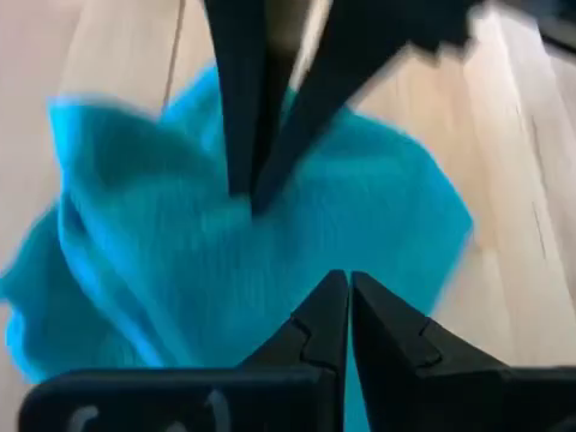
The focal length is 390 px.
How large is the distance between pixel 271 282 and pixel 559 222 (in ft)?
0.641

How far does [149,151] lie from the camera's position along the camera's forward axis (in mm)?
119

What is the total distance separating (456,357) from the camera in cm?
5.9

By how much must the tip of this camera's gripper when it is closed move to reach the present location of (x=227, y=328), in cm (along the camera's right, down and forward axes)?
(-3.5, 1.2, 0.5)

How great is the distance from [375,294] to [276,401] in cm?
5.6

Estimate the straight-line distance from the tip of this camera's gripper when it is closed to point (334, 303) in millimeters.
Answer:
27

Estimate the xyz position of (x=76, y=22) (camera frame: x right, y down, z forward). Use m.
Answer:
(-0.095, -0.087, 0.181)

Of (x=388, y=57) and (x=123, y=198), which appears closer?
(x=388, y=57)

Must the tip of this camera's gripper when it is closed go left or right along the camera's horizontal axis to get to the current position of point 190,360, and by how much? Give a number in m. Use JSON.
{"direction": "left", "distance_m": 0.043}

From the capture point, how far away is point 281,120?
0.372 ft

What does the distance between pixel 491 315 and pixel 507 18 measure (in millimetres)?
237

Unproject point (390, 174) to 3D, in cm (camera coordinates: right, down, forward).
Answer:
(4.2, -1.7, 15.8)

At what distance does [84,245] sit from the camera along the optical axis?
101mm

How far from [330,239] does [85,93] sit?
0.121m

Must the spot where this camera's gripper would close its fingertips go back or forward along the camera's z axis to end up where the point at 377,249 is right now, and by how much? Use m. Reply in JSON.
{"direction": "forward", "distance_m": 0.043}

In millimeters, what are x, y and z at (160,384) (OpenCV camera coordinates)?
(-11, 15, 35)

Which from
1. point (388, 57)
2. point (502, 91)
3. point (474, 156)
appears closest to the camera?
point (388, 57)

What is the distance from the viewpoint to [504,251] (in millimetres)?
203

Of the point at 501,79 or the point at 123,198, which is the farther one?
the point at 501,79

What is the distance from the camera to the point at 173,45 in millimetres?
191

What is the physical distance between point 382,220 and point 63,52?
15.4 cm

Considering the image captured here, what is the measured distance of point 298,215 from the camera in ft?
0.453

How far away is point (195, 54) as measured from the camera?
192 millimetres

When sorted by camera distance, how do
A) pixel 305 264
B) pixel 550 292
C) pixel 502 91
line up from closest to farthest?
pixel 305 264, pixel 550 292, pixel 502 91

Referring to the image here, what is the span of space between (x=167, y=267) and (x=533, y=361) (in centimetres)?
18.1

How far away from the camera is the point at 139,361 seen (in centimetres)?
11.5

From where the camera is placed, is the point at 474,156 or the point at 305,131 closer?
the point at 305,131
